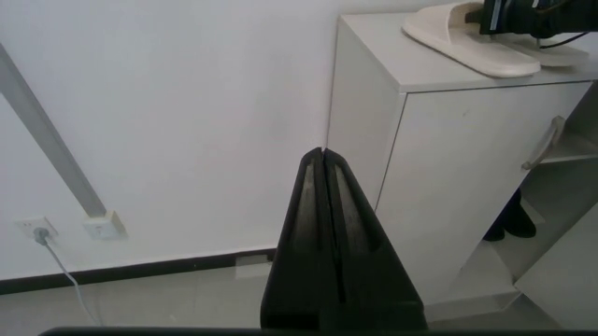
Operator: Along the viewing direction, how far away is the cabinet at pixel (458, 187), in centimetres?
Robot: 34.6cm
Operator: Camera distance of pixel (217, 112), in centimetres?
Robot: 47.6cm
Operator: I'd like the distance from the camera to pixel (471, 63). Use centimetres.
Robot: 26.3cm
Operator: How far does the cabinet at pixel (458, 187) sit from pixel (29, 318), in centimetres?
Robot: 87.3cm
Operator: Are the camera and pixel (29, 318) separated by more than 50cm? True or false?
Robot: true
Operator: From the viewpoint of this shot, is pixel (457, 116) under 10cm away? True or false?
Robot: false
